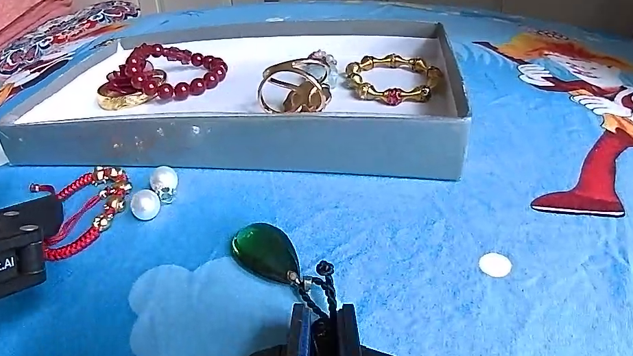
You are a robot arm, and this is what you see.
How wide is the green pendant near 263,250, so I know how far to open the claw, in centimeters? 2.0
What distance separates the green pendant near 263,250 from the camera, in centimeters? 15.5
